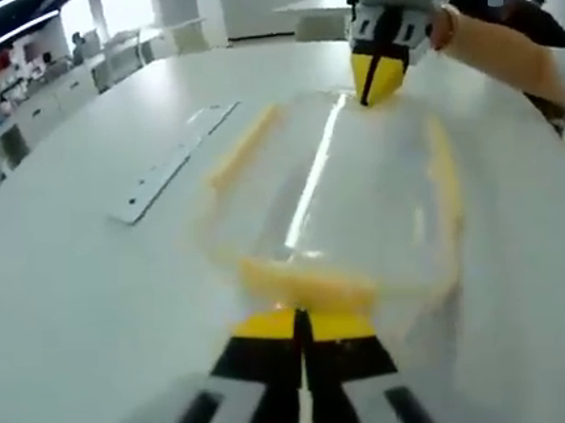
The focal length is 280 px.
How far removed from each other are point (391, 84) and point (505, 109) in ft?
1.09

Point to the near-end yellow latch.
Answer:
(307, 284)

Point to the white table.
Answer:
(45, 299)

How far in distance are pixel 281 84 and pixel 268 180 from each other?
0.29 m

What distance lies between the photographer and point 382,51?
203 millimetres

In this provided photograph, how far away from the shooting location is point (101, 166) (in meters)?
0.37

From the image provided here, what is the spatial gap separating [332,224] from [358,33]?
186 millimetres

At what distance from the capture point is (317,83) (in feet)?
1.54

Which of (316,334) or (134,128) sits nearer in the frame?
(316,334)

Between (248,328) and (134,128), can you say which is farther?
(134,128)

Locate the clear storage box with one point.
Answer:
(327,199)

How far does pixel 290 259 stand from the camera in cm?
21.6

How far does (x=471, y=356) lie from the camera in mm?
133

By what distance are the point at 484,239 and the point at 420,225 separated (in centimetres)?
6.3

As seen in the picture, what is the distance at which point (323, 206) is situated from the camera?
25.3 cm

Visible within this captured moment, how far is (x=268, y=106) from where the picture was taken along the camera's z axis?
1.371ft

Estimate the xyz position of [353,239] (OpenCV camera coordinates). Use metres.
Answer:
(0.058, 0.023, 0.222)

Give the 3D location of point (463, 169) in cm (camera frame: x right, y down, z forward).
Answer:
(20.0, -4.2, 25.6)

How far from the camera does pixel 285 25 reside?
12.957 feet

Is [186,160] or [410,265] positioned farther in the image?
[186,160]
